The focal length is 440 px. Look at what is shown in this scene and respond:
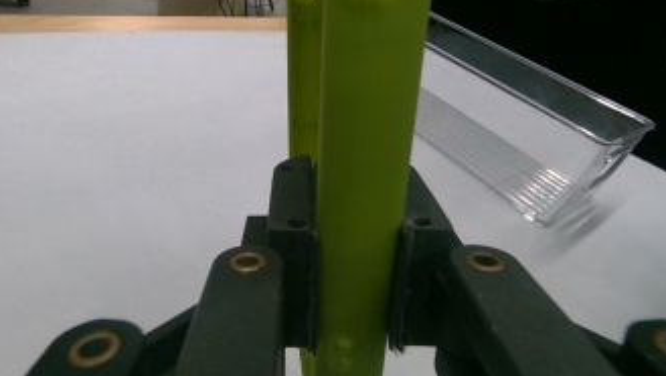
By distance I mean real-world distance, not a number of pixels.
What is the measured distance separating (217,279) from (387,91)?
0.125 feet

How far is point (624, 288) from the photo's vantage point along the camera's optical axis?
0.293m

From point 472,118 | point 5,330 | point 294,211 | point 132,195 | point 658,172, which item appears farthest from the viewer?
point 658,172

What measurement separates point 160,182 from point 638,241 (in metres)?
0.342

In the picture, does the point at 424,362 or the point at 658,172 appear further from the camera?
the point at 658,172

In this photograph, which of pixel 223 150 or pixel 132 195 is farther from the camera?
pixel 223 150

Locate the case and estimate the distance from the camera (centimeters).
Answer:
(367, 128), 5.8 centimeters

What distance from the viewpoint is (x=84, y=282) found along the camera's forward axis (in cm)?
17.9

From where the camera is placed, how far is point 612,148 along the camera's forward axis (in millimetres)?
301

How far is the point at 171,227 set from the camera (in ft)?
0.715

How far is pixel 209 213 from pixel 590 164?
0.249m

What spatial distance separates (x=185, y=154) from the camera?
0.268 m

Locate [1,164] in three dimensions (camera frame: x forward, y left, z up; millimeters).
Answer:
(216, 175, 12)

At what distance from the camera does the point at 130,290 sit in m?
0.183

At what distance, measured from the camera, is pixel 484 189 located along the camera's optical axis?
0.342m

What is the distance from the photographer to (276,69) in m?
0.409

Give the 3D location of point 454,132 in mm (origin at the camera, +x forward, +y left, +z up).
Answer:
(384, -103, 48)

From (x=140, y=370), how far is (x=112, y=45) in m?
0.373
